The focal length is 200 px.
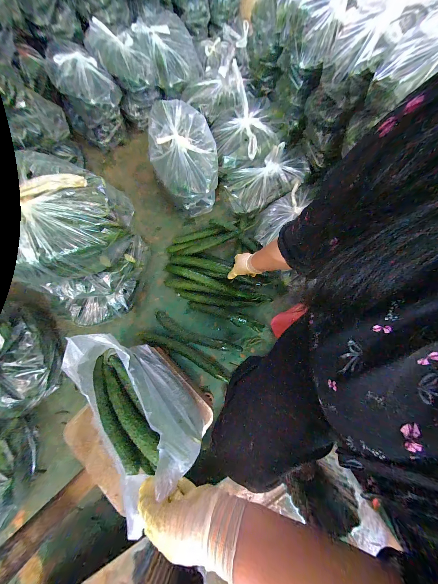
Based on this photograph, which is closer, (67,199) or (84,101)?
(67,199)

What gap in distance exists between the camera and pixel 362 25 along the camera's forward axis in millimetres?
556

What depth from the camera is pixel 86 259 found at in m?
0.454

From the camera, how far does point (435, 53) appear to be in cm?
47.0

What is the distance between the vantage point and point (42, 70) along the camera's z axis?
691 mm

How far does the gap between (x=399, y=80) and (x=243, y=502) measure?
902mm

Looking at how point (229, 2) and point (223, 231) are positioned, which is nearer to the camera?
point (223, 231)

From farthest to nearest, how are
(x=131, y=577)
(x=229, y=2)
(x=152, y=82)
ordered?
(x=229, y=2) → (x=152, y=82) → (x=131, y=577)

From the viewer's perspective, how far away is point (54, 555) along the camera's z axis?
498 millimetres

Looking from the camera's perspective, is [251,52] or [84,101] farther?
[251,52]

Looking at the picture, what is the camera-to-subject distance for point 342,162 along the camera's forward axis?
74.2 centimetres

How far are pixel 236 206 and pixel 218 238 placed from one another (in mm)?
163

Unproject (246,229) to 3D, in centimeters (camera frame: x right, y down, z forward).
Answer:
(10.4, -23.4, 75.2)

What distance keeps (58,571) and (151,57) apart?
5.236ft

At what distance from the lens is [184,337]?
2.325 ft

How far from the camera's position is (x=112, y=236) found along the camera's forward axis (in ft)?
1.480

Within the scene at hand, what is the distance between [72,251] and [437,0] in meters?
1.133

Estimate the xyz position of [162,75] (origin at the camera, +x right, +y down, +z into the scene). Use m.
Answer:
(-0.223, -0.851, 0.787)

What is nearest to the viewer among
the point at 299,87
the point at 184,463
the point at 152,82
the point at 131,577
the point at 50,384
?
the point at 184,463

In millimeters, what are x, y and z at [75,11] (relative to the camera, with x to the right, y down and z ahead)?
(-509, -996, 710)

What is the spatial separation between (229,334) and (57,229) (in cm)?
56.2

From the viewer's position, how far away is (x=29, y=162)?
0.426 metres

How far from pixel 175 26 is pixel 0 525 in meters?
1.721
